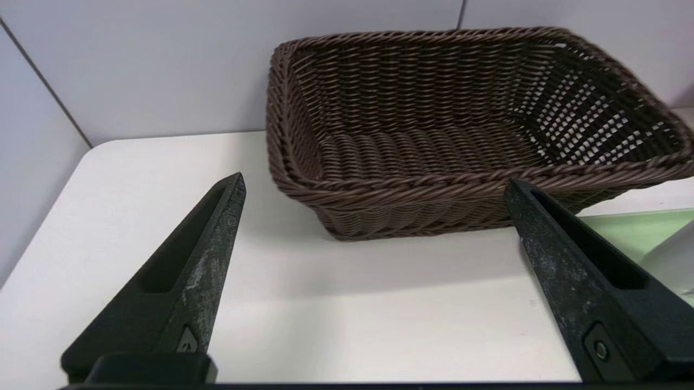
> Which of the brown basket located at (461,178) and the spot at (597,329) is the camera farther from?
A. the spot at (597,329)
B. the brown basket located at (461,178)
B
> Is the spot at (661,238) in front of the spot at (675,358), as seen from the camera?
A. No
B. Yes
A
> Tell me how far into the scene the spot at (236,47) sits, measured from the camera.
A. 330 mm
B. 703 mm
A
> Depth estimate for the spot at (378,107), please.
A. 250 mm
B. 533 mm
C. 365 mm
C
